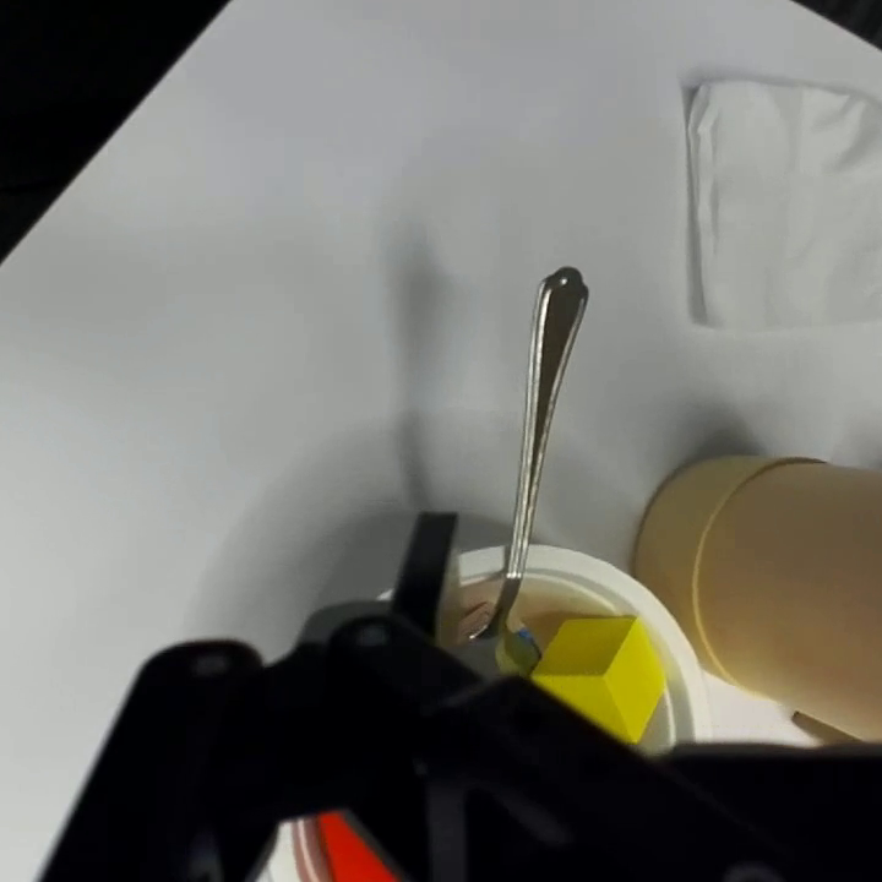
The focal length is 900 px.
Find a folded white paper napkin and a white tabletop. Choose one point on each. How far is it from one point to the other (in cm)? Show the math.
Folded white paper napkin: at (801, 202), depth ≈ 39.0 cm
White tabletop: at (104, 369), depth ≈ 29.3 cm
Offset in the image plane ≈ 26.9 cm
Depth offset = 39.0 - 29.3 = 9.7 cm
Distance = √(offset in the image plane² + depth offset²) = √(26.9² + 9.7²) = 28.6 cm
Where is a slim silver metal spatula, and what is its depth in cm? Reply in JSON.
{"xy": [535, 430], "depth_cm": 27.7}
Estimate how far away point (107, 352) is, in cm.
29.3
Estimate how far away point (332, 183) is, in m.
0.319
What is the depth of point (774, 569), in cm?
29.7
